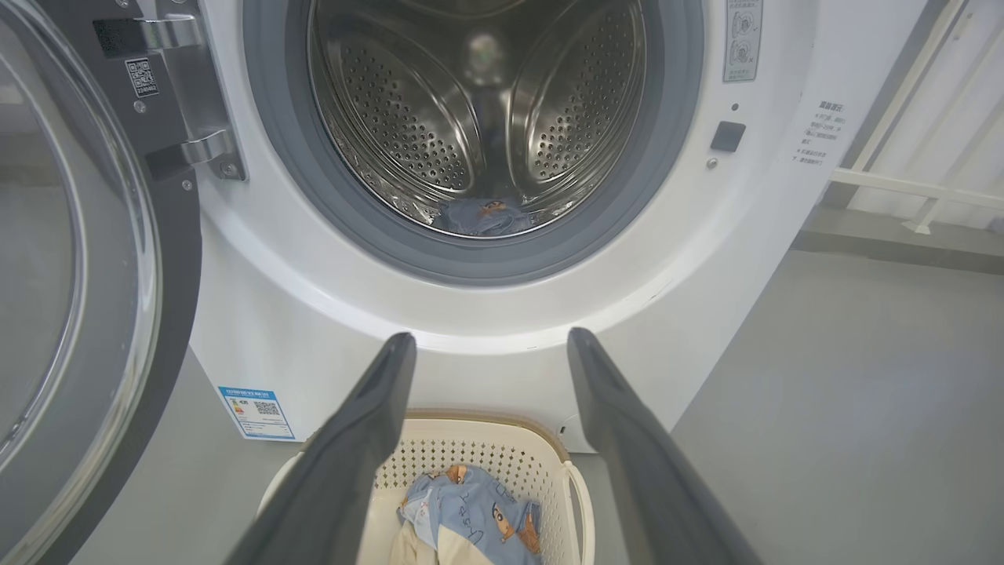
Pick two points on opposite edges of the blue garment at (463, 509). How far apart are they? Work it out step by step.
Actual size ≈ 15.2 cm
Opposite edges: (407, 494), (537, 530)
Apparent size = √((537 − 407)² + (530 − 494)²) = 135 px
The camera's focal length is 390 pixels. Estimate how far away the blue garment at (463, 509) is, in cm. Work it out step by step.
Depth = focal length × actual size ÷ apparent size = 390 × 15.2 ÷ 135 = 43.9 cm
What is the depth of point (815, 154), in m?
0.288
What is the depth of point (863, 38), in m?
0.240
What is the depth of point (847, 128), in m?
0.276
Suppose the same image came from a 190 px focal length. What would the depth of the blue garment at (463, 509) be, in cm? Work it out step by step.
Depth = focal length × actual size ÷ apparent size = 190 × 15.2 ÷ 135 = 21.4 cm
